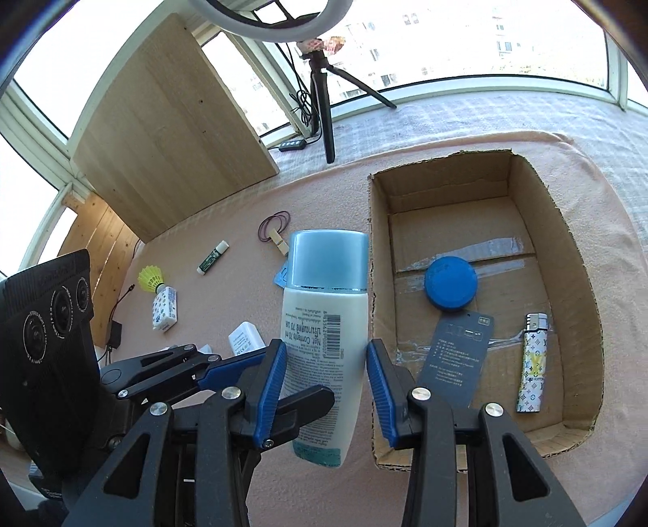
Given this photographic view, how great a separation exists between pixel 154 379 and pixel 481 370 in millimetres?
233

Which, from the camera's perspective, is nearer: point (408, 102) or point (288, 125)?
point (408, 102)

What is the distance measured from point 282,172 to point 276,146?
0.387ft

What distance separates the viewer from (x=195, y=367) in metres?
0.12

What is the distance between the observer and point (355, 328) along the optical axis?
114 millimetres

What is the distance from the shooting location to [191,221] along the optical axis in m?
0.53

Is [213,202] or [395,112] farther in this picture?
[213,202]

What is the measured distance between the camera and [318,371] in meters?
0.11

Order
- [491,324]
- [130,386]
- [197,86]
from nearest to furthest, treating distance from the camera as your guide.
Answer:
[130,386], [491,324], [197,86]

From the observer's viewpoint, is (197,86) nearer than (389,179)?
No

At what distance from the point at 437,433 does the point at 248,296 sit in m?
0.30

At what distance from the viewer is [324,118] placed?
33.9 centimetres

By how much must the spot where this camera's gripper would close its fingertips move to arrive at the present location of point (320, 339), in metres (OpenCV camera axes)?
(-0.003, -0.010, -0.017)

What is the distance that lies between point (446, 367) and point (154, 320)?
0.46 meters

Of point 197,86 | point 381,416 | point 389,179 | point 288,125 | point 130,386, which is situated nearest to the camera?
point 381,416

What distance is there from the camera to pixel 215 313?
34.4 cm

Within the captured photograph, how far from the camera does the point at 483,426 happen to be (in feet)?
0.19

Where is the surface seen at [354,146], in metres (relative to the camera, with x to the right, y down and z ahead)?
(0.050, -0.230, 0.382)

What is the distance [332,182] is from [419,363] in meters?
0.28

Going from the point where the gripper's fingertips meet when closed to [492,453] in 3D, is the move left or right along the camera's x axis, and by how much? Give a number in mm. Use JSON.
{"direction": "right", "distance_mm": 45}

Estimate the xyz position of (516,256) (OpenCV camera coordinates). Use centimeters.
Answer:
(18.5, -2.4, 19.0)

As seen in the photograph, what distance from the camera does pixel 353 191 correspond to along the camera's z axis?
12.88 inches

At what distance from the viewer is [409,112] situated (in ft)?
1.19

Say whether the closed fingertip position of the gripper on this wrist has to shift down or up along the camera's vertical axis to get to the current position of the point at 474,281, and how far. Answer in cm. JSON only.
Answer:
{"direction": "up", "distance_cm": 3.6}

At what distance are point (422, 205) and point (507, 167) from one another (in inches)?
4.33

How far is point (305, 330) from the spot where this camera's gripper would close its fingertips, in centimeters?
2.2

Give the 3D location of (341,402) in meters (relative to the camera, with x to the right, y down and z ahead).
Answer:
(0.008, 0.060, 0.114)
